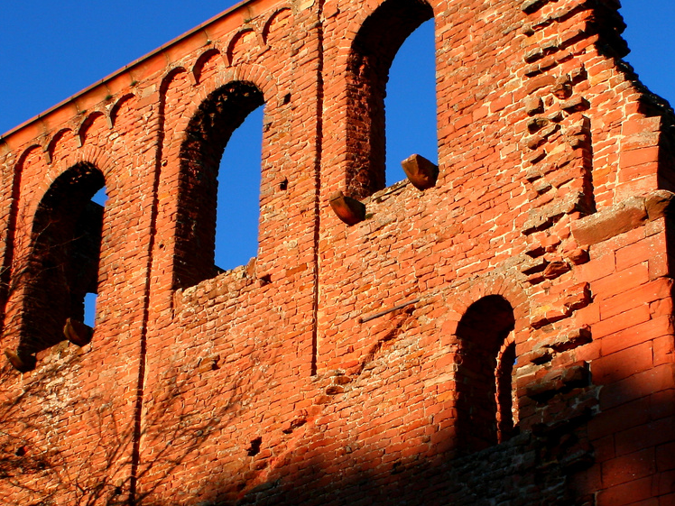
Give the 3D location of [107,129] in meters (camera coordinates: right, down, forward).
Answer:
(-2.43, -1.31, 14.81)

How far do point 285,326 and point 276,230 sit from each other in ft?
3.47

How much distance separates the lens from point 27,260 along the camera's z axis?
1488 cm

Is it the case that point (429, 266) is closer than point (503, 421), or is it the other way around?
point (429, 266)

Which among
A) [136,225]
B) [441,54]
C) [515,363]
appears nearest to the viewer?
[515,363]

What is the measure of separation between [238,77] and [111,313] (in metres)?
2.61

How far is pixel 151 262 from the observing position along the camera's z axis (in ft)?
43.7

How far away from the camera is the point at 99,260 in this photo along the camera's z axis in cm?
1455

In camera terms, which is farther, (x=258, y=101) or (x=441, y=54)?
(x=258, y=101)

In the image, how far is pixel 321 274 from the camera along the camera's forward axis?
11.5m

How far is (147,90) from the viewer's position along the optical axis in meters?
14.6

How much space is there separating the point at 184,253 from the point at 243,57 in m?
2.04

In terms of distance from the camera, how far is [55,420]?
13.3 metres

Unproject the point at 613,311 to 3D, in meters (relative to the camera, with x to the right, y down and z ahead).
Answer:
(1.85, 0.39, 9.16)

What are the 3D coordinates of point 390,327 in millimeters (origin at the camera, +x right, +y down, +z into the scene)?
(409, 579, 10645)

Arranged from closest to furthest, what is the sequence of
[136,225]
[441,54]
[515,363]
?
[515,363]
[441,54]
[136,225]

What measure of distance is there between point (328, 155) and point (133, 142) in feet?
9.85

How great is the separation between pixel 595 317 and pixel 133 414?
491cm

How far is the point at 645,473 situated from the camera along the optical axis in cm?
847

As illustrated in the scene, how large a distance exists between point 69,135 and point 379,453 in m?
6.63

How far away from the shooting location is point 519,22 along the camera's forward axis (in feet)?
36.0

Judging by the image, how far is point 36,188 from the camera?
50.2 feet

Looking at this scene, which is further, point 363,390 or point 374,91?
point 374,91
